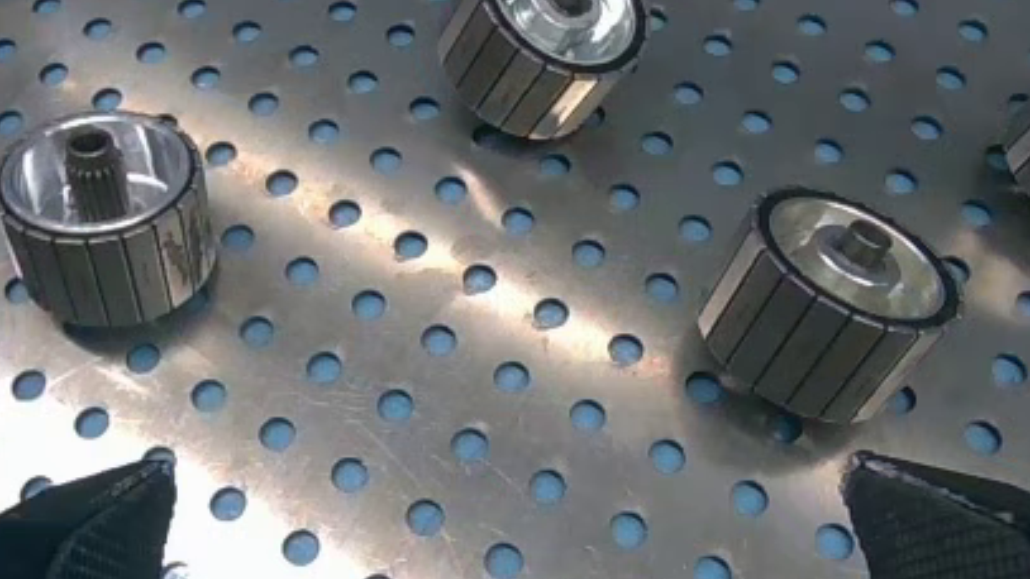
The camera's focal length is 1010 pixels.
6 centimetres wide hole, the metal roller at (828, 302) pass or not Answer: Yes
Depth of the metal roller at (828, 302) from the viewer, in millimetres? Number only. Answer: 166
